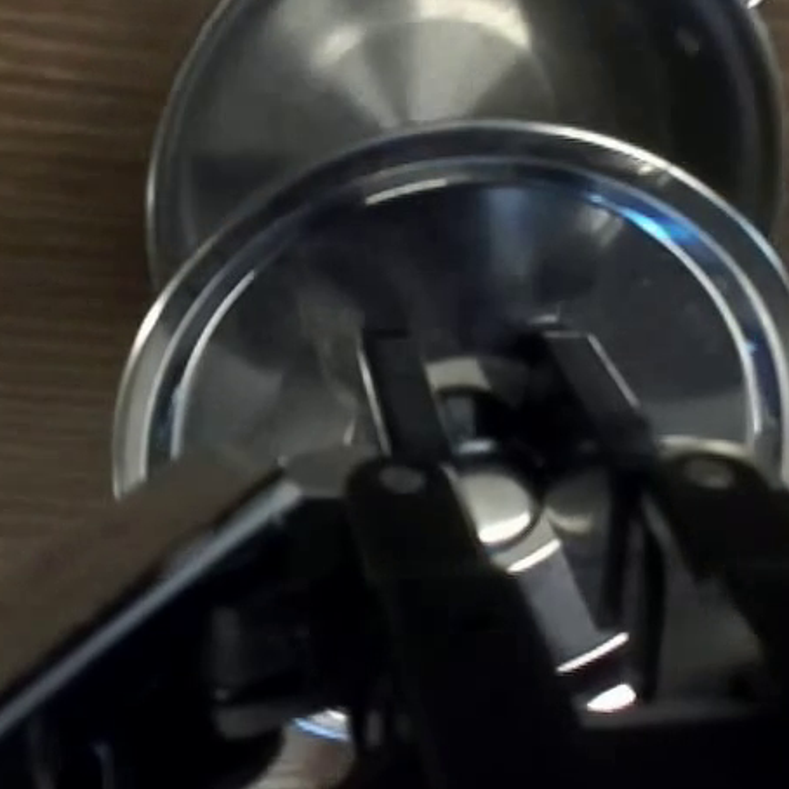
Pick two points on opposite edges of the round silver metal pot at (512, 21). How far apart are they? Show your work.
Real size ≈ 9.0 cm
Endpoints: (191, 49), (761, 0)
Apparent size = √((761 - 191)² + (49 - 0)²) = 572 px
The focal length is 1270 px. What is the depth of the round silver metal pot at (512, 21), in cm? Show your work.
Depth = focal length × real size / apparent size = 1270 × 9.0 / 572 = 20.0 cm
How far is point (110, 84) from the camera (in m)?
0.210
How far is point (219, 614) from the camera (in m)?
0.110
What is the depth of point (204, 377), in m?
0.174
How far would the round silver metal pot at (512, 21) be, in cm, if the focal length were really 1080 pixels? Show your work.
Depth = focal length × real size / apparent size = 1080 × 9.0 / 572 = 17.0 cm
